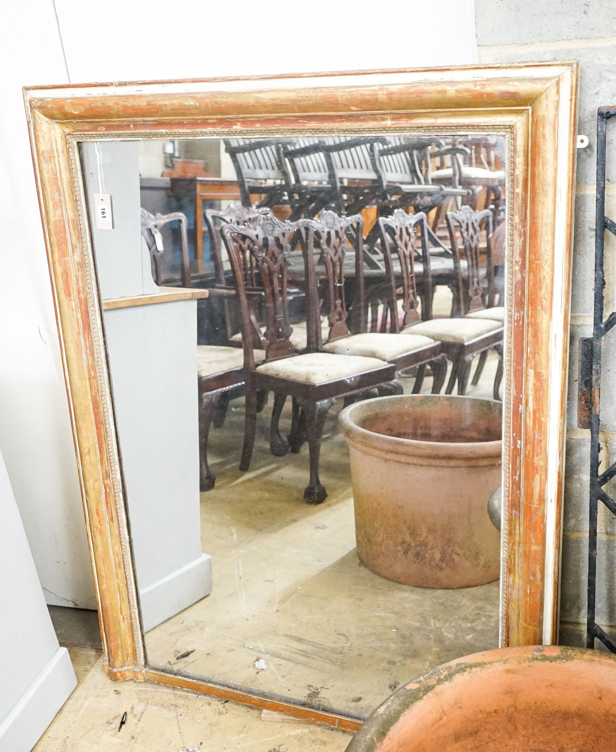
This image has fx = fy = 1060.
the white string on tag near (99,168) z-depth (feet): 7.1
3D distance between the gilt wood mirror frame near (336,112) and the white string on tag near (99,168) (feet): 1.7
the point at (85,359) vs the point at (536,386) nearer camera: point at (536,386)
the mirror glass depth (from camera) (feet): 7.1
